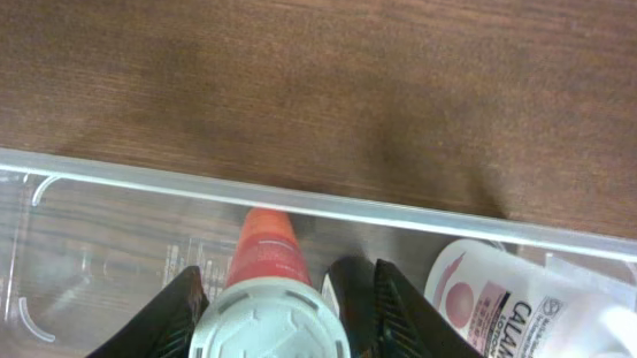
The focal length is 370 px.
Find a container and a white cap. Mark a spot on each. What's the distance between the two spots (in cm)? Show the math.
Container: at (52, 237), depth ≈ 22.0 cm
White cap: at (269, 319), depth ≈ 7.2 cm
Offset across the image ≈ 13.2 cm
Depth offset = 22.0 − 7.2 = 14.8 cm
Total distance = √(offset across the image² + depth offset²) = √(13.2² + 14.8²) = 19.8 cm
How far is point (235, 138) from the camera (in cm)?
22.0
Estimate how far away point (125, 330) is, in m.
0.063
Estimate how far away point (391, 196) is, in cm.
22.1
